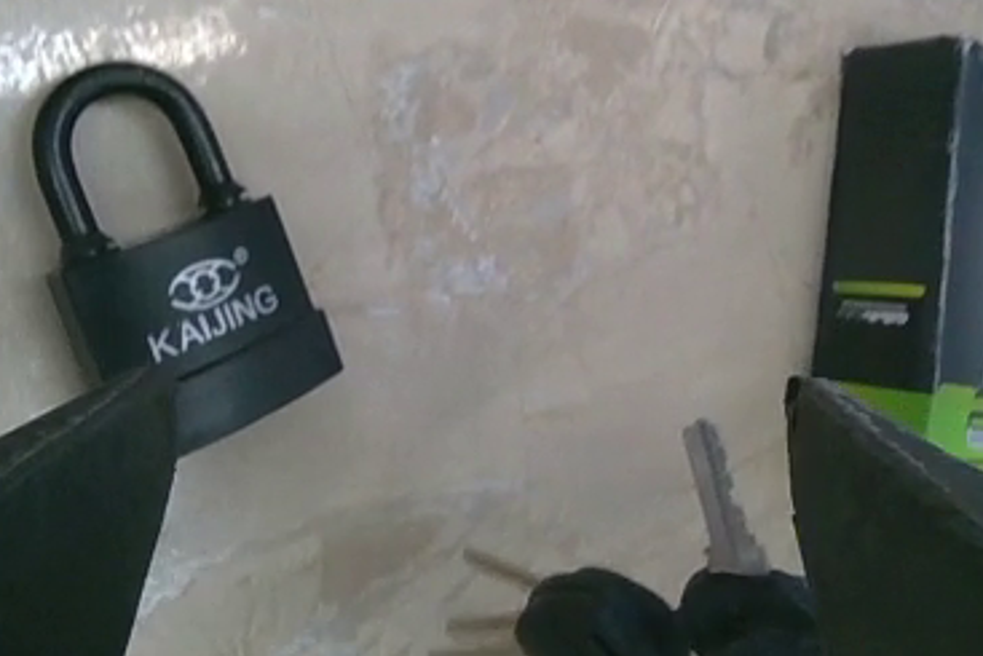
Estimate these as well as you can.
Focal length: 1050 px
Query: If a pan meant to centre the black padlock went the wrong way, which edge of the view would the black padlock drift toward, right or left?
Result: left
Query: Suppose the black padlock leans over sideways onto the small silver key located at (735, 552). Which side of the black padlock should be propped, right or left, camera's view?
Result: right
Query: After applying np.flipud to the image, which would appear lower, the black padlock or the small silver key located at (735, 552)?
Result: the black padlock
